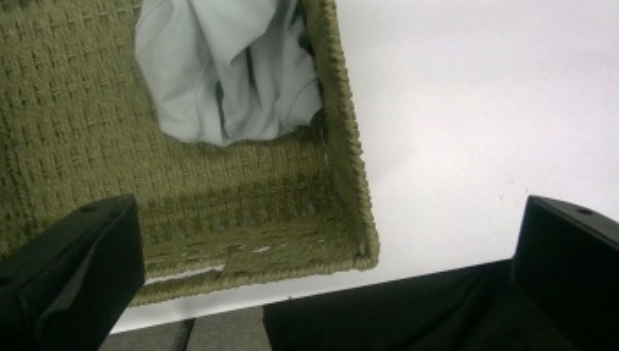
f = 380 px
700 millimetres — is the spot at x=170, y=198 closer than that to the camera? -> yes
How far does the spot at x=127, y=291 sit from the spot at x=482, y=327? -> 377 millimetres
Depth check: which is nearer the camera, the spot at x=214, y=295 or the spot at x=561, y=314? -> the spot at x=561, y=314
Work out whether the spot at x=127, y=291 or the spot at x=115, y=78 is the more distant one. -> the spot at x=115, y=78
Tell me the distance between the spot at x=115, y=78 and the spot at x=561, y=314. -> 312 millimetres
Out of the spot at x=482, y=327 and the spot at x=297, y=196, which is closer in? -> the spot at x=297, y=196
